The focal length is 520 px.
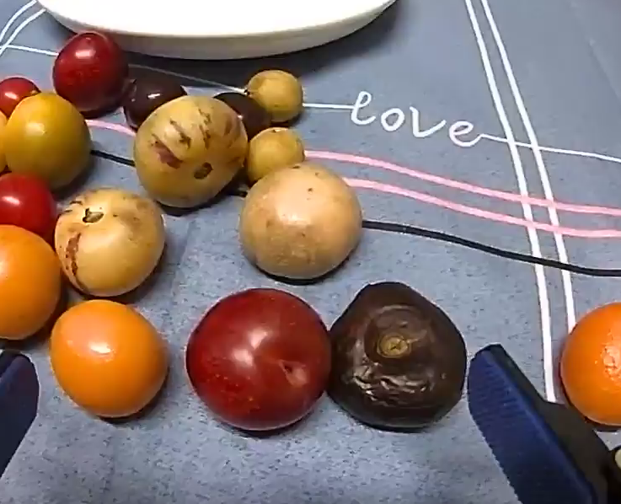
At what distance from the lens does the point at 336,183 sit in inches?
6.77

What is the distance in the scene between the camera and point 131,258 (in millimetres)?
154

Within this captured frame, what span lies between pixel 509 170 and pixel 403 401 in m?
0.129

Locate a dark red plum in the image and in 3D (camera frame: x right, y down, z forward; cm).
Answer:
(259, 358), at (-1.3, 2.7, 12.9)

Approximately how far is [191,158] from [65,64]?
0.280 feet

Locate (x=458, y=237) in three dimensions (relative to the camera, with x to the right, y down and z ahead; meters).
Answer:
(0.057, -0.005, 0.195)

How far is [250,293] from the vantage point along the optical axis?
0.142m

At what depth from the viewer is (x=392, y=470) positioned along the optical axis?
5.58 inches

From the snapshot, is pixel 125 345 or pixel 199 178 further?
pixel 199 178

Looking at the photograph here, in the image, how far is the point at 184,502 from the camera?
129 mm

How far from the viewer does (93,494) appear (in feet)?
0.412

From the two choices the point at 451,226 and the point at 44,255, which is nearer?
the point at 44,255

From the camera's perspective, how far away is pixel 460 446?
0.484 ft

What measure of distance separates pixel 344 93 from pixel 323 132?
0.032 meters

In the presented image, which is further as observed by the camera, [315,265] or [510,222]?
[510,222]

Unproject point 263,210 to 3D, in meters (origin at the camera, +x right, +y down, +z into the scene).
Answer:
(-0.015, -0.013, 0.165)

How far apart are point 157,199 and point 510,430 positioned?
0.472 ft

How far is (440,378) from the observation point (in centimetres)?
13.9
